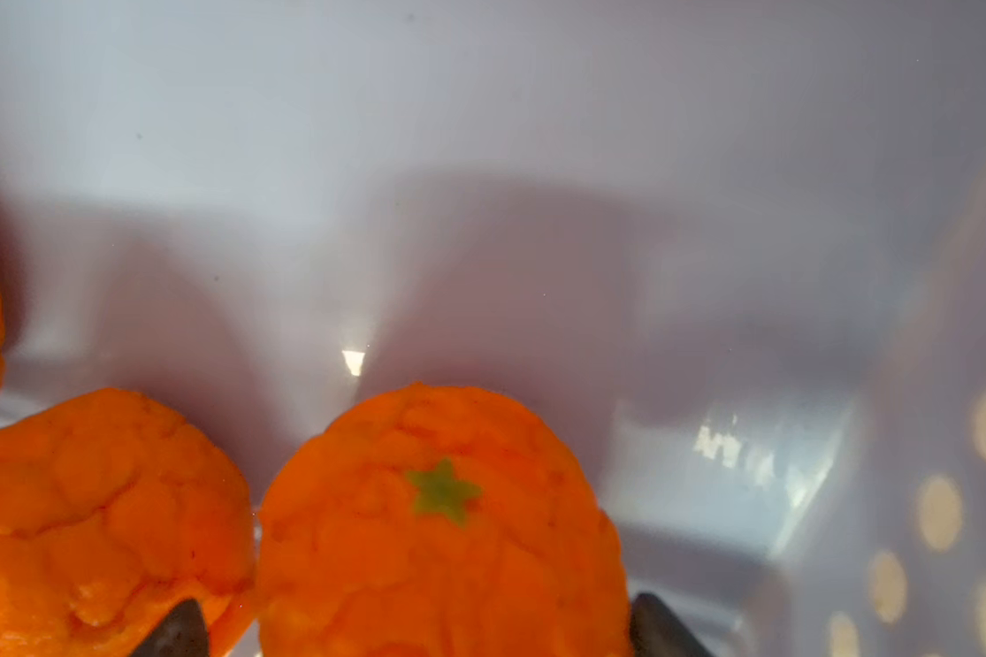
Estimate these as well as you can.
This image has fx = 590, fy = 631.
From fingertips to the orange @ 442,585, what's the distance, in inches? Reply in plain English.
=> The orange @ 442,585 lies roughly 1.0 in from the fingertips.
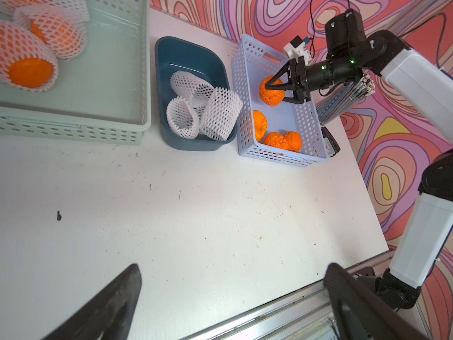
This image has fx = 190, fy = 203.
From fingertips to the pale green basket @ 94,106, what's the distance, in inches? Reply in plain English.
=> The pale green basket @ 94,106 lies roughly 15.5 in from the fingertips.
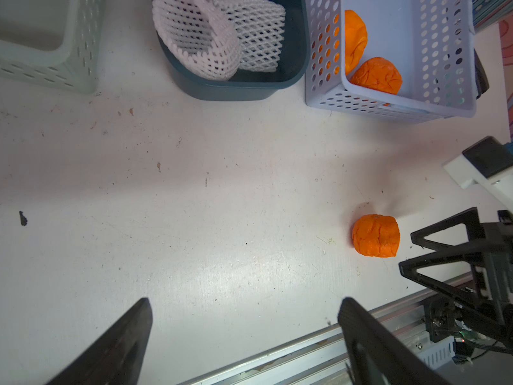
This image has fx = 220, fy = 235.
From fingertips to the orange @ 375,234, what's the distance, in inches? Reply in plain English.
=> The orange @ 375,234 lies roughly 10.7 in from the fingertips.
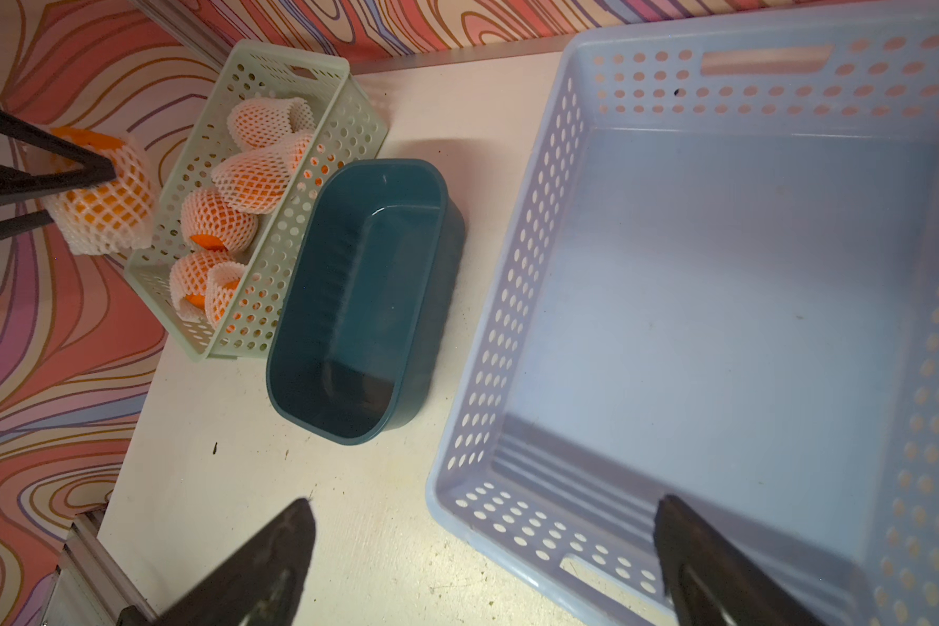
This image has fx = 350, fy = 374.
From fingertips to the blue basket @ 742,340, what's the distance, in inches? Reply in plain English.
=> The blue basket @ 742,340 lies roughly 9.5 in from the fingertips.
